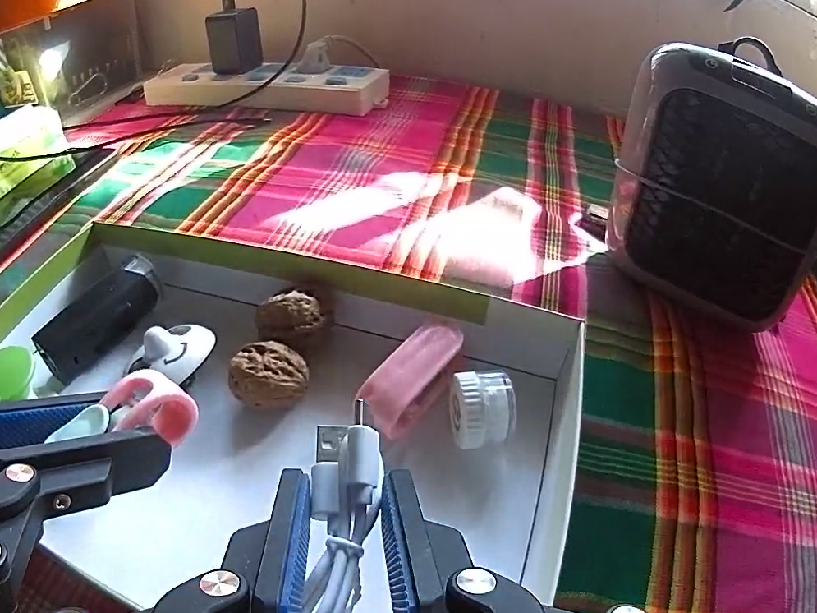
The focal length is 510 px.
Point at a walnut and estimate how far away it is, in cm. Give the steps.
Pixel: (268, 375)
Edge pixels: (228, 374), (308, 374)
Size in the image = 308 − 228 = 80 px
Real size ≈ 2.9 cm
Depth = focal length × real size / size in the image = 510 × 2.9 / 80 = 18.5 cm
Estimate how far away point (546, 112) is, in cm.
41.1
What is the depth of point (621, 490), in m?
0.162
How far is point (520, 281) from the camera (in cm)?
24.2
